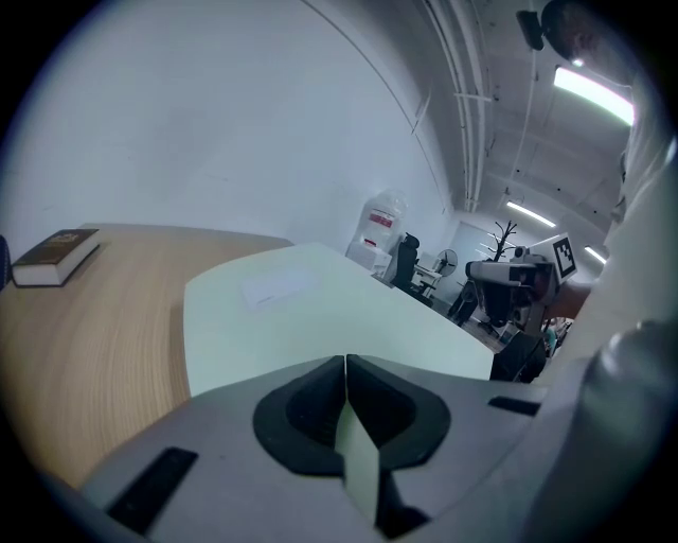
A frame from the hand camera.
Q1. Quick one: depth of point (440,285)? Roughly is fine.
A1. 4.2 m

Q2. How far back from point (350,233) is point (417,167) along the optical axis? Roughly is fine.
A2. 0.3 m

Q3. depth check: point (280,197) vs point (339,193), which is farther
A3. Point (339,193)

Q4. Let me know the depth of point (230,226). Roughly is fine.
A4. 0.7 m

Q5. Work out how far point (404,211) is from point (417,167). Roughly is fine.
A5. 0.9 m

